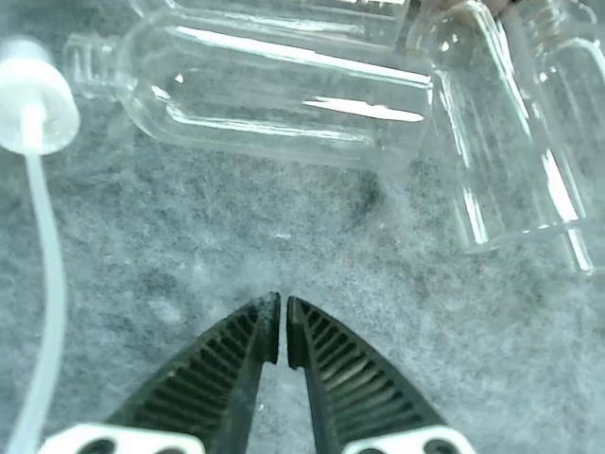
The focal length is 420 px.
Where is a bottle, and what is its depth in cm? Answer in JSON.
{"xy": [211, 80], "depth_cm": 16.0}
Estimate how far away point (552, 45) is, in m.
0.200
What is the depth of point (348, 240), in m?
0.158
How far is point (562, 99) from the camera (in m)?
0.195
